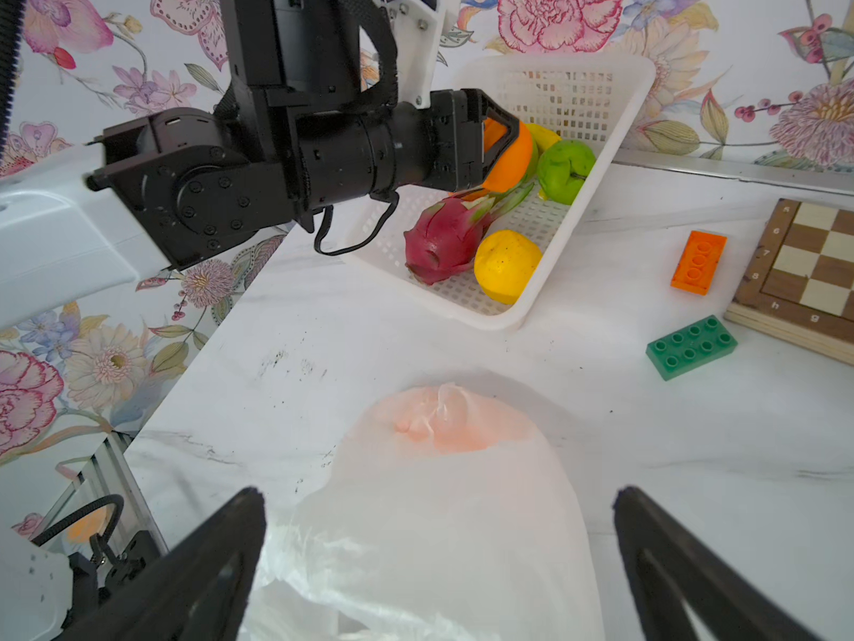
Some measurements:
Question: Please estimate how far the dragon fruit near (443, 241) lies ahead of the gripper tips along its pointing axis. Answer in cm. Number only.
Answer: 34.5

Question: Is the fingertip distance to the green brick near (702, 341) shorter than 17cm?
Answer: Nope

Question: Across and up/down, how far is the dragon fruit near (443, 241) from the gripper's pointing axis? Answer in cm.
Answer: 1.5 to the right and 4.1 down

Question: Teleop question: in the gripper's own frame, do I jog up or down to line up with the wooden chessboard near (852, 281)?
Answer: down

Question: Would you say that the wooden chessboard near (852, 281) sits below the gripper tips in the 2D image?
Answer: Nope

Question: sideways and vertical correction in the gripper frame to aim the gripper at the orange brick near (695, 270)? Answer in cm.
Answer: 27.0 to the right and 4.9 down

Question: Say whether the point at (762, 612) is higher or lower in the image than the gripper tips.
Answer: Lower

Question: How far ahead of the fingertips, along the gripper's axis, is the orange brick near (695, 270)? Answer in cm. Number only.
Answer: 27.6

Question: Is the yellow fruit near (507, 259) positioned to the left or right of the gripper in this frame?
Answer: right

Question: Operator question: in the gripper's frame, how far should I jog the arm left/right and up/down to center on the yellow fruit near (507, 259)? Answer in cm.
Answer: 8.1 to the right and 4.4 down

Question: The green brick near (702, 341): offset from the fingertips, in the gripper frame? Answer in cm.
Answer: 24.6 to the right, 8.7 down and 21.1 forward

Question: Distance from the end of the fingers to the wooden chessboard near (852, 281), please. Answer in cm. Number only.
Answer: 40.5

